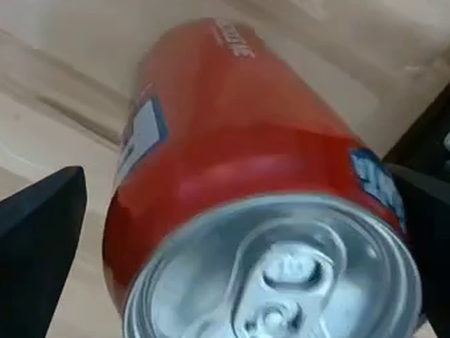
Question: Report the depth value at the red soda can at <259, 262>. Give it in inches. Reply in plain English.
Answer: From the lens, the red soda can at <259, 262> is about 2.9in away.

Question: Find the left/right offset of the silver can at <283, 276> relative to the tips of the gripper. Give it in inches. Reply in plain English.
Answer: I need to move sideways to line up with the silver can at <283, 276>, and the move is 0.2in right.

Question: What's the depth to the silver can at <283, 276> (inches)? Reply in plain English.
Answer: The distance between the lens and the silver can at <283, 276> is 3.1in.

